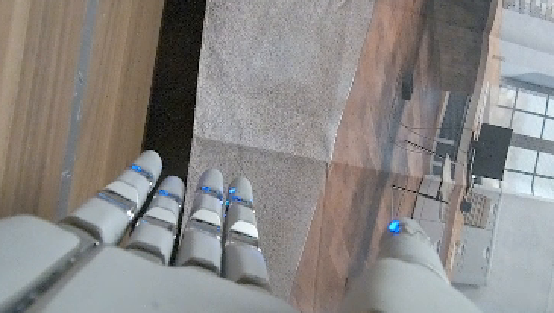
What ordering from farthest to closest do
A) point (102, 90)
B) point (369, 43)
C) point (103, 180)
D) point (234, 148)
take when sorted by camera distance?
1. point (369, 43)
2. point (234, 148)
3. point (103, 180)
4. point (102, 90)

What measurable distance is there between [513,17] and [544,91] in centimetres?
11.8

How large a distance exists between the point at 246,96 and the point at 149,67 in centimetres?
13.0

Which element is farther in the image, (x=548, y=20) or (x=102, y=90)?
(x=548, y=20)

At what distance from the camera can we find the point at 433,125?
0.52 m

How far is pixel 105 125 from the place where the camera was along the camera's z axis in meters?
0.29

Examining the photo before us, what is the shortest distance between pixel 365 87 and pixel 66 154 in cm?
39.4

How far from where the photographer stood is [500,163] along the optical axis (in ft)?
1.77

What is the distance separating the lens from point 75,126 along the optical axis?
23.2 cm

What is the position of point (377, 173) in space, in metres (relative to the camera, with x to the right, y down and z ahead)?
(0.144, 0.025, 0.496)

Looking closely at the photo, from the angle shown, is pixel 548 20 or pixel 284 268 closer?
pixel 284 268

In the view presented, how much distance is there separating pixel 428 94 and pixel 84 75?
0.46 m

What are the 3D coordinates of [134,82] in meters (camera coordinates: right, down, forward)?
(-0.158, -0.074, 0.372)

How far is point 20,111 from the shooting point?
0.542 ft

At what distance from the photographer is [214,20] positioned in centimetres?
45.6

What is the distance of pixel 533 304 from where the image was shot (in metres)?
0.55

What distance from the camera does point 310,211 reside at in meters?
0.47

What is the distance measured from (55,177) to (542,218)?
66.8cm

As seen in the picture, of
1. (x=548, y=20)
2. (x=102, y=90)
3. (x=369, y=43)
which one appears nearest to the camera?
(x=102, y=90)

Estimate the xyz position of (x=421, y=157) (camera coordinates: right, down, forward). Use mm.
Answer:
(213, 3, 512)

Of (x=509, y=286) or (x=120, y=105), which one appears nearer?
(x=120, y=105)

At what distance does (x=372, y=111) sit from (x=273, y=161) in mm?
160

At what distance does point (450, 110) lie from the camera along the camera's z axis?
1.719 ft
